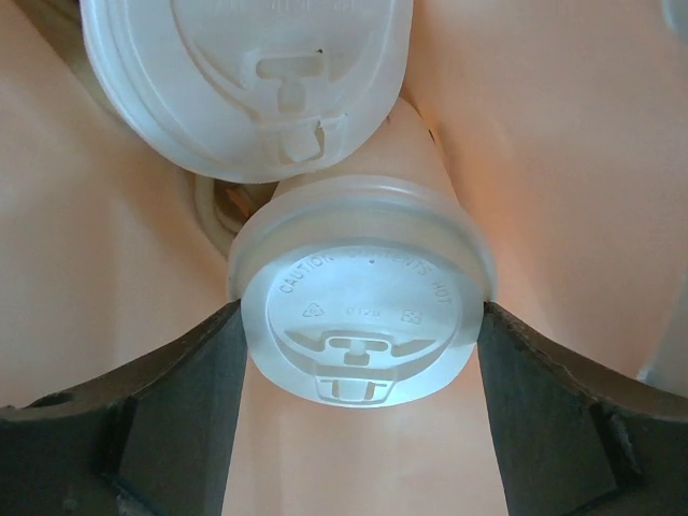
Would you say the spot at (294, 296) is behind the spot at (206, 407), depth-wise, from the camera's view?
A) No B) Yes
B
Tell me the distance from the camera to the spot at (332, 283).
A) 13.1 cm B) 27.5 cm C) 6.3 cm
A
Where along the depth axis is the spot at (603, 384), counting from the camera?
A) 5.4 cm B) 7.9 cm C) 17.4 cm D) 11.8 cm
B
What distance is there between the spot at (206, 407) and the spot at (228, 333)?
2.1 cm
Along the viewing direction, how far away is the spot at (342, 258)?
A) 12.5 cm B) 8.5 cm
A
How far is the spot at (195, 354) from where the picture was taken?
A) 2.4 cm B) 20.7 cm C) 4.9 cm D) 10.1 cm
D
